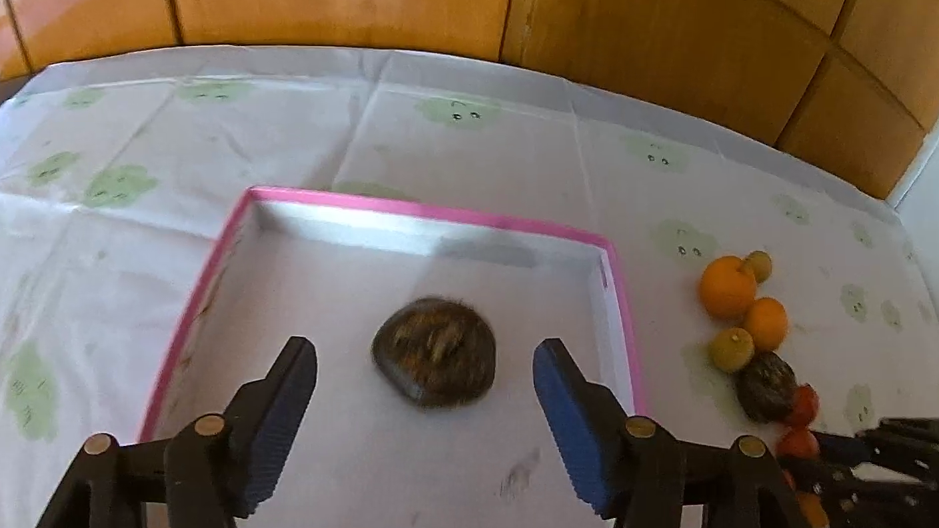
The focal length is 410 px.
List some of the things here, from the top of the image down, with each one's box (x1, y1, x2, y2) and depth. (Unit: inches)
- orange fruit: [744, 251, 773, 283]; 8.5 in
- orange fruit: [698, 256, 757, 319]; 7.4 in
- dark green round vegetable: [372, 297, 496, 407]; 5.9 in
- orange fruit: [708, 327, 754, 374]; 6.8 in

